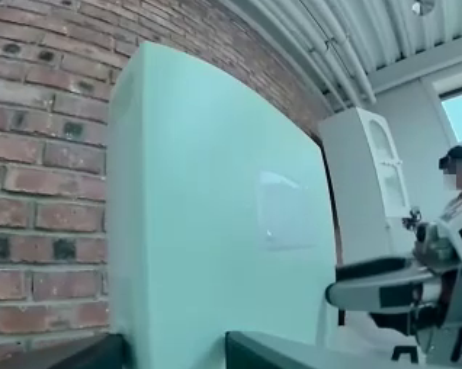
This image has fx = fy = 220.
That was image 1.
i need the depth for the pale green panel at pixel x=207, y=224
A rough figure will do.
0.10 meters
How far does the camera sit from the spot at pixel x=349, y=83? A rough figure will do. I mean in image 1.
1.90 meters
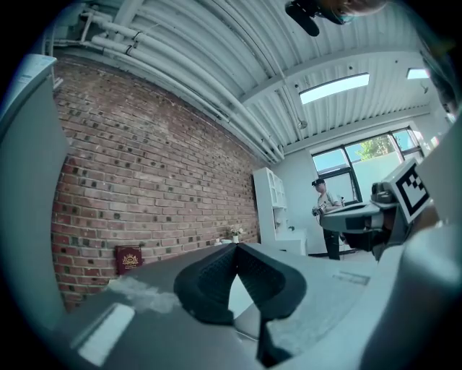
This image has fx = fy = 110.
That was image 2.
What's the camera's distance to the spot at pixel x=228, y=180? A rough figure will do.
1.39 meters
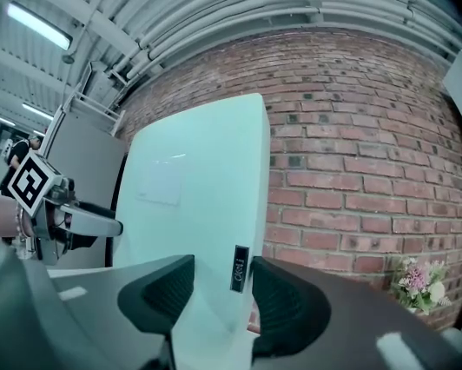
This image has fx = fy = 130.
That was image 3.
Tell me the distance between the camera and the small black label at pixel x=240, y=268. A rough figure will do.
0.09 meters
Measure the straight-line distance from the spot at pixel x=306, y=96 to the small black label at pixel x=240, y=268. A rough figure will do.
0.62 meters
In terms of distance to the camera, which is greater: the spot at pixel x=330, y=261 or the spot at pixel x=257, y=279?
the spot at pixel x=330, y=261
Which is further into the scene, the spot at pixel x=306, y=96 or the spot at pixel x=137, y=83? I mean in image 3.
the spot at pixel x=137, y=83
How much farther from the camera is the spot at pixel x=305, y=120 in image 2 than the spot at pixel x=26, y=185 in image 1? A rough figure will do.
1.57 meters
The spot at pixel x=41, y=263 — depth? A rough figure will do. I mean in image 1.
0.24 meters
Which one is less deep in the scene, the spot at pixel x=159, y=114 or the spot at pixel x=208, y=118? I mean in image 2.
the spot at pixel x=159, y=114
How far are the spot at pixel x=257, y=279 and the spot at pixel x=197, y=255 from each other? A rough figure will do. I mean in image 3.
0.05 meters
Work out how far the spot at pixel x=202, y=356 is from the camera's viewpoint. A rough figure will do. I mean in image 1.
0.08 meters
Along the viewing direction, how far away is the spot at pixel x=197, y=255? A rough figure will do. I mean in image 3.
0.10 meters
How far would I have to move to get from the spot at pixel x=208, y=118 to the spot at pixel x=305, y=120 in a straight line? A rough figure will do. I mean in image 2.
1.97 meters
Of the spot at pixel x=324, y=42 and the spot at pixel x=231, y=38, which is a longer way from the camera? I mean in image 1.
the spot at pixel x=324, y=42
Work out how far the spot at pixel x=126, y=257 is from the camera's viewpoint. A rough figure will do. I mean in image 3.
0.13 meters
